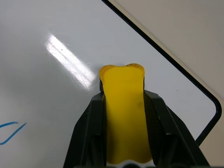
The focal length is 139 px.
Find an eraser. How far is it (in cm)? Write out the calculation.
Location: (124, 119)
Edges: (121, 66), (129, 160)
Span in the image = sqrt((129 - 121)^2 + (160 - 66)^2) = 94 px
Actual span ≈ 6.1 cm
Distance = focal length * actual span / span in the image = 139 * 6.1 / 94 = 9.0 cm
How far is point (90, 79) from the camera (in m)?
0.126
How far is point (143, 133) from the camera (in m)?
0.085
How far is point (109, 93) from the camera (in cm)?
9.2
